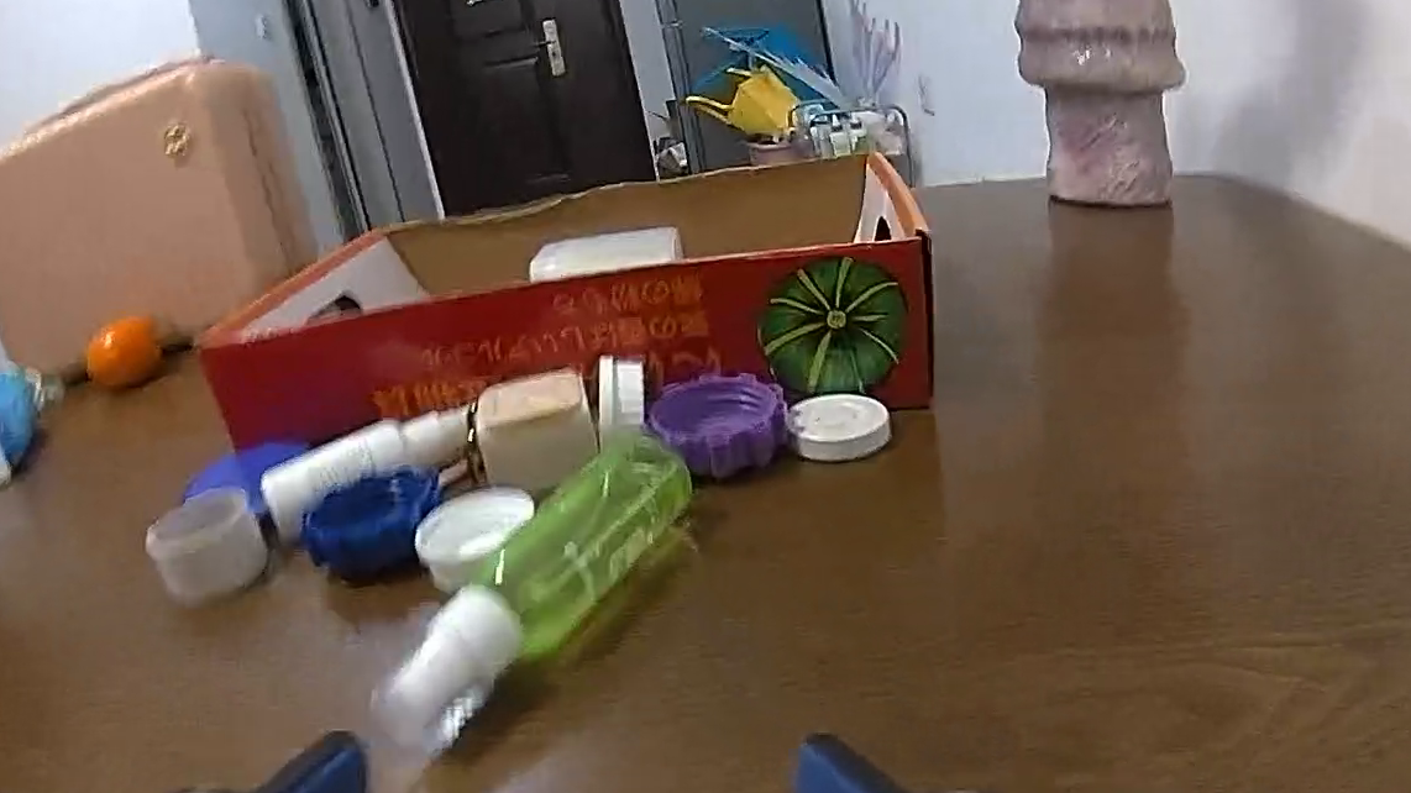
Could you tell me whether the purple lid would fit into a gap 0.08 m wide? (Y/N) Y
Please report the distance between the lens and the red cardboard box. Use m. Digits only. 0.358
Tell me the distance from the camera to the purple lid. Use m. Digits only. 0.318
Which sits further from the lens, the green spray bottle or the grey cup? grey cup
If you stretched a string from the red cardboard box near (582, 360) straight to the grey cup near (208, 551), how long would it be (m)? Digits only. 0.161
